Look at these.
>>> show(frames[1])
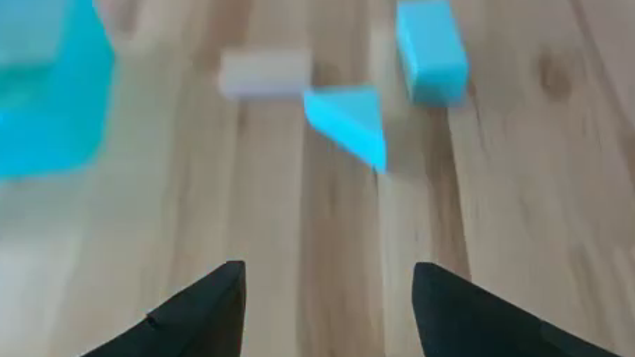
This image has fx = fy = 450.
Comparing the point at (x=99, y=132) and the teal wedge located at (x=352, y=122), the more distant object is the point at (x=99, y=132).
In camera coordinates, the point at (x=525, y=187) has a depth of 250 mm.
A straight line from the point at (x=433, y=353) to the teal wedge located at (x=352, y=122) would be 169 mm long.
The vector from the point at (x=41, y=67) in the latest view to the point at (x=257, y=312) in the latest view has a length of 258 mm.
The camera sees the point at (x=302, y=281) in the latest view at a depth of 236 mm.
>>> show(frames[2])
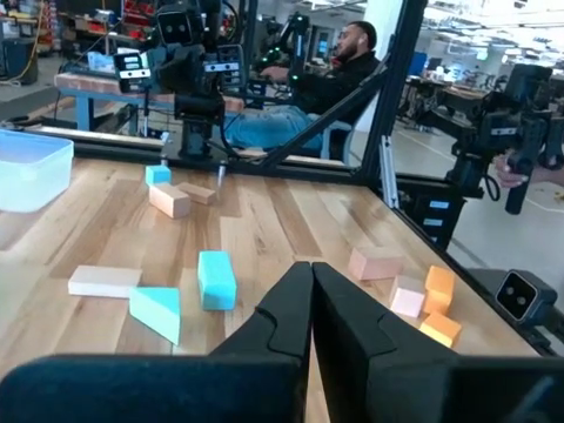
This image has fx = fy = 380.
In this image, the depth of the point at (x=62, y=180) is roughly 541 mm.
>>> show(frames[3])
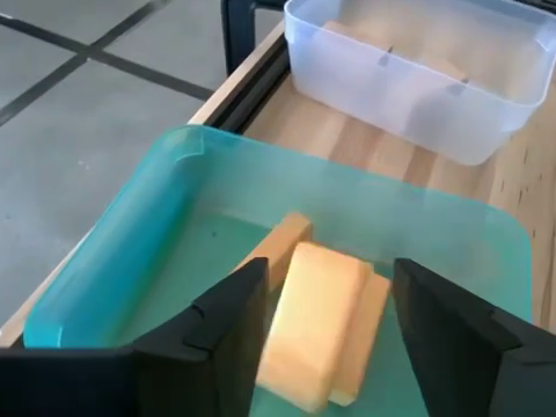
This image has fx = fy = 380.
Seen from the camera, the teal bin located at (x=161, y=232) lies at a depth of 215 mm.
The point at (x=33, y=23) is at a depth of 1880 mm.
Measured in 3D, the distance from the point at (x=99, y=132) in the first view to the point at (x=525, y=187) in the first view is 262 mm.
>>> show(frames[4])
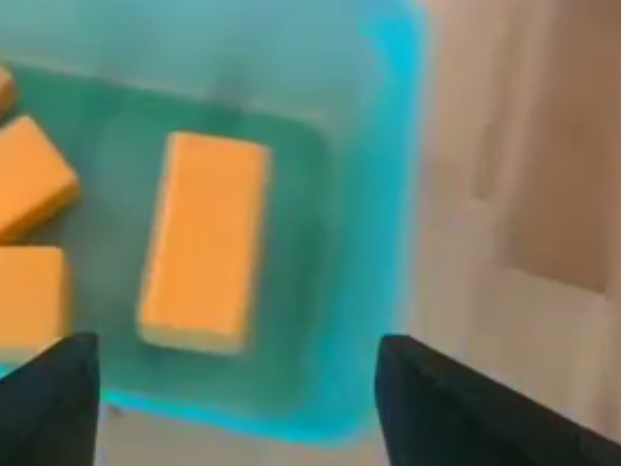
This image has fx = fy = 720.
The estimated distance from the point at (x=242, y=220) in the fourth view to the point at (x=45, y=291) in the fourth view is 60 mm.
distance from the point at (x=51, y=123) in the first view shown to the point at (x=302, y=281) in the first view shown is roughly 163 mm
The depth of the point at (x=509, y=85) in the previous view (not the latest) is 291 mm.
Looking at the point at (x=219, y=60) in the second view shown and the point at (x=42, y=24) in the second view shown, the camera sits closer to the point at (x=219, y=60) in the second view shown.
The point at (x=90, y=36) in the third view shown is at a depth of 1819 mm.
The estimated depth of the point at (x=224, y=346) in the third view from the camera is 62 mm.
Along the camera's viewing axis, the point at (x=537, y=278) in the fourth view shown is 254 mm out.
